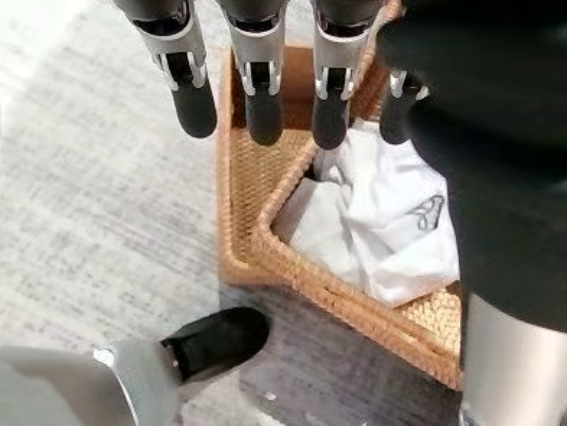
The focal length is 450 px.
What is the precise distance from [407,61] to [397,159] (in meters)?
0.36

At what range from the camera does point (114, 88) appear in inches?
25.73

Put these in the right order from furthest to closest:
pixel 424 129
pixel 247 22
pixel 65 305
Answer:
pixel 65 305
pixel 247 22
pixel 424 129

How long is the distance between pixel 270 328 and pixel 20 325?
0.31 m

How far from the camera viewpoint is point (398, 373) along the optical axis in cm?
60.0

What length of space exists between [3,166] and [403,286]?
529 mm

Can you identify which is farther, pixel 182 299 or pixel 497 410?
pixel 182 299

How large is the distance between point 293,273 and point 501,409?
1.126ft

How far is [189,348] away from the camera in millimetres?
524

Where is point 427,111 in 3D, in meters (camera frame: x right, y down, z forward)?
(0.022, -0.015, 0.068)

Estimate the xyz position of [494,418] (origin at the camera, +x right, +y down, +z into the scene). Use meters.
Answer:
(0.038, 0.037, 0.080)

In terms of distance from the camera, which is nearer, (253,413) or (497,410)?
(497,410)

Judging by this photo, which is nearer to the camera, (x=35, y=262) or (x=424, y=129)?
(x=424, y=129)

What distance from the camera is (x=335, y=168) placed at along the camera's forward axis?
0.46 metres

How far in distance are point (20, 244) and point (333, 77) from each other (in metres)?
0.56

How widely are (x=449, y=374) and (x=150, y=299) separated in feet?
1.21

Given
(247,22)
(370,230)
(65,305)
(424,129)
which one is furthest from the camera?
(65,305)

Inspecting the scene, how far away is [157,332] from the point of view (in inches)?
22.43

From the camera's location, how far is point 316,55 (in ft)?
0.50

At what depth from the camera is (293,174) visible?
42.9cm

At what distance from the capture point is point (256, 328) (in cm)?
57.4

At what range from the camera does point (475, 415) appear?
8.5cm

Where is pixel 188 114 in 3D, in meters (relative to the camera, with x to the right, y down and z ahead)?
(-0.035, -0.037, 0.169)
